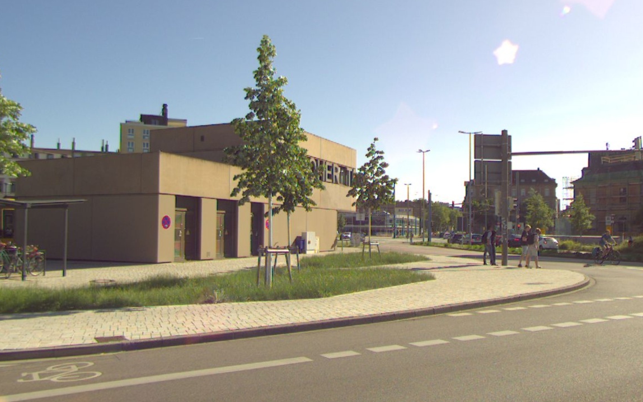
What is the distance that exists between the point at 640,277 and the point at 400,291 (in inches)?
352

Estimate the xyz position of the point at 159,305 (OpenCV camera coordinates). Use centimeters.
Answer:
(-302, 189, 1032)

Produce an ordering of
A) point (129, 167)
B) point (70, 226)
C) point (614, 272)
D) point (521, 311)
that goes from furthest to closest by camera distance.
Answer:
point (70, 226), point (129, 167), point (614, 272), point (521, 311)

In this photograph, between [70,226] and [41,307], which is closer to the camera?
[41,307]

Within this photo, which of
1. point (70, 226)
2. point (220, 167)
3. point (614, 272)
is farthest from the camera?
point (220, 167)

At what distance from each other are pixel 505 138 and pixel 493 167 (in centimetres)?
151

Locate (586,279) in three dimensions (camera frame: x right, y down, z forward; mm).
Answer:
(7978, 2267, 16360)

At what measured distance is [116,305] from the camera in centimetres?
1045

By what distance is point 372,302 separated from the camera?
33.6 feet

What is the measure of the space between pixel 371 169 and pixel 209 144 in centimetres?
1165

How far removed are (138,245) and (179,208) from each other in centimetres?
237

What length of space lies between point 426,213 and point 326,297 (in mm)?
65885

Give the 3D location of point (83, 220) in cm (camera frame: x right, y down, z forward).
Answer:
(-1072, 87, 2502)

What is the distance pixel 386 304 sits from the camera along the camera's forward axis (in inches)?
393

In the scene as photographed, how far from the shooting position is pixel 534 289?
41.9 feet

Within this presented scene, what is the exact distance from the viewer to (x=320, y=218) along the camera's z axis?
37.8 metres

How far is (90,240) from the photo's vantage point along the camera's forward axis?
24.9 metres

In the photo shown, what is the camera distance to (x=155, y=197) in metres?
23.3

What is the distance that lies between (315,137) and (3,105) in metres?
26.4

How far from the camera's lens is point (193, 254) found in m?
25.9

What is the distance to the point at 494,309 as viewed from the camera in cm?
989

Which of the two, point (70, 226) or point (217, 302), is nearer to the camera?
point (217, 302)

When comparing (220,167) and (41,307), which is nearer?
(41,307)
